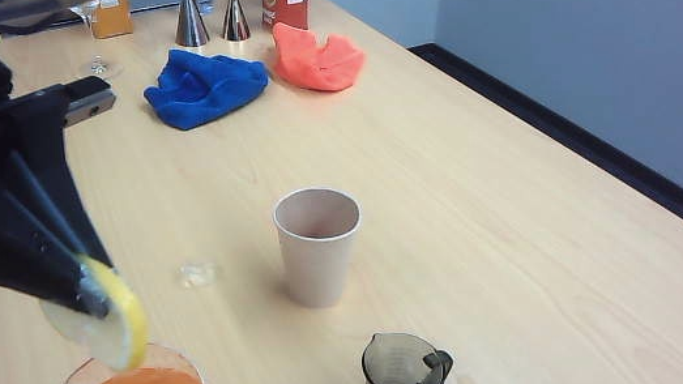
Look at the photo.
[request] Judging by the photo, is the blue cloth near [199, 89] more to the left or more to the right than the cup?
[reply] Left
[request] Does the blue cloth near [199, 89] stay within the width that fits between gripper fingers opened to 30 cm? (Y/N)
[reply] Y
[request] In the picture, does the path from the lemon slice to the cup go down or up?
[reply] Up
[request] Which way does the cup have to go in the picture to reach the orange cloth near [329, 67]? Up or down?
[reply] Up
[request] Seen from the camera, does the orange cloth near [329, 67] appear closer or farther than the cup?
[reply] Farther
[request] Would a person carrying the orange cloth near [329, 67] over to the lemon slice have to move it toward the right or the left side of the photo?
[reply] Left
